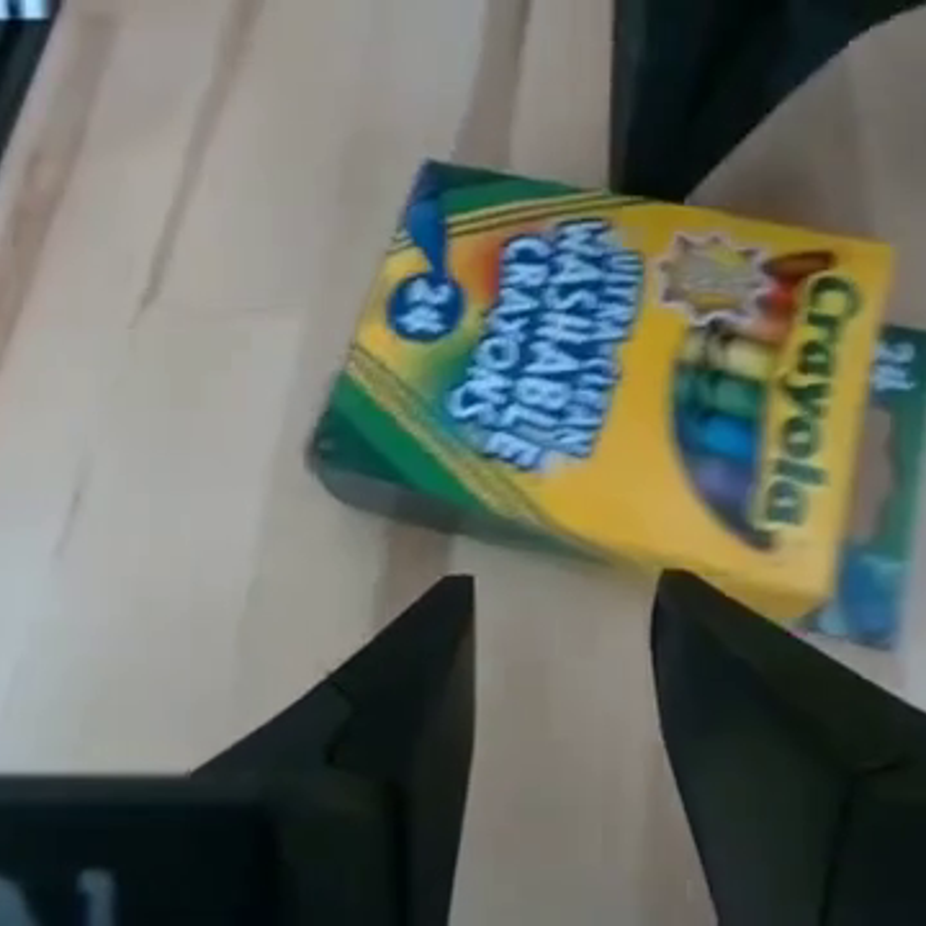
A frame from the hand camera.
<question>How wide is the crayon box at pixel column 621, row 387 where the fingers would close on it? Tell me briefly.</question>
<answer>The crayon box at pixel column 621, row 387 has a width of 94mm.</answer>
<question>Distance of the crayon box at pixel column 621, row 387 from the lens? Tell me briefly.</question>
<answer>The distance from the camera to the crayon box at pixel column 621, row 387 is 151mm.</answer>
